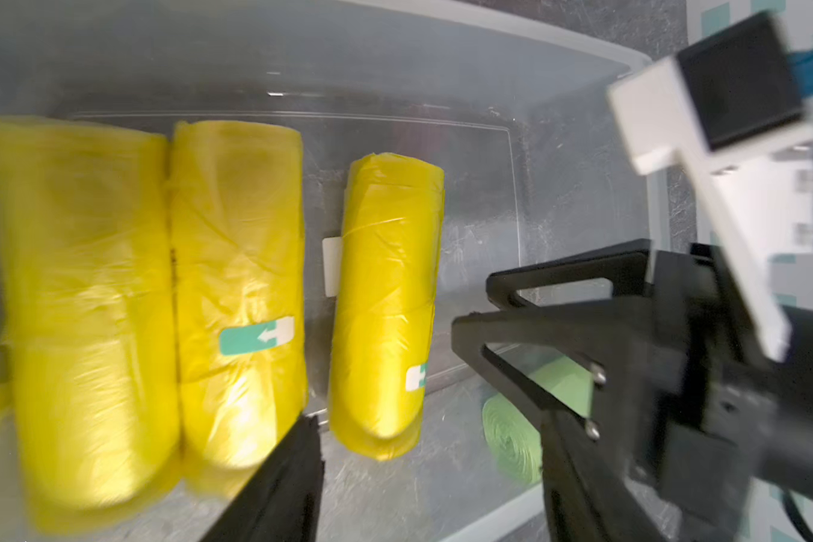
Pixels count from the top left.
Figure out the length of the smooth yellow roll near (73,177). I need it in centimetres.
About 12.4 centimetres
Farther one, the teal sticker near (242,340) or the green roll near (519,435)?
The green roll
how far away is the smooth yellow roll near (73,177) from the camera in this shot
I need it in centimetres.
About 12.9 centimetres
